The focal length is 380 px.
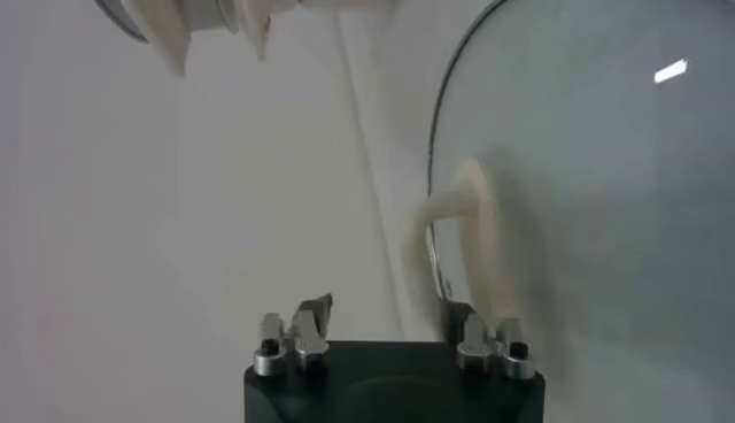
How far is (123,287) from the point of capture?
1.687 feet

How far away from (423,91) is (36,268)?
0.546 m

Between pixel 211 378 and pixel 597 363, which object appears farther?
pixel 211 378

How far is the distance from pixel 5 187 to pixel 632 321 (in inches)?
27.12

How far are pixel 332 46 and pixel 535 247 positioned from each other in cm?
47.8

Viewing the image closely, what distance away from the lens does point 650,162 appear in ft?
0.488

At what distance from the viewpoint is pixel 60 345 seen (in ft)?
1.622

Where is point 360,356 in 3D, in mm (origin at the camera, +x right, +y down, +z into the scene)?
(-4, 60, 159)

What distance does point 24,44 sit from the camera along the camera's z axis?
51.1 centimetres

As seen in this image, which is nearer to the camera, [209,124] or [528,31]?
[528,31]

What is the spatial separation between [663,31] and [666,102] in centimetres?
2.6

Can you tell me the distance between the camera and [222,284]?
1.773 feet

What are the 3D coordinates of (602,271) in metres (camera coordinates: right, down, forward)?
(0.114, 0.029, 0.183)

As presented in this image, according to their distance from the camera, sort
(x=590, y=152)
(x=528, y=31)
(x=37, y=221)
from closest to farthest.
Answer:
1. (x=590, y=152)
2. (x=528, y=31)
3. (x=37, y=221)

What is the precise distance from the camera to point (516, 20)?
204mm

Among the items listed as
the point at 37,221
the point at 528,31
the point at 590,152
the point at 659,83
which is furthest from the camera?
the point at 37,221

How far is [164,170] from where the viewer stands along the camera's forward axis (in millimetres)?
534

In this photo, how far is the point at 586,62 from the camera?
167 mm

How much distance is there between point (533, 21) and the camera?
192 millimetres

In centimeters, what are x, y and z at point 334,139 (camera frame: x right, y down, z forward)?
(-5.4, -11.4, 58.8)

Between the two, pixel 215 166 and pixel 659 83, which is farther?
pixel 215 166

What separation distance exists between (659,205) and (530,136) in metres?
0.080

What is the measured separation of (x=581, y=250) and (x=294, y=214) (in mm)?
436
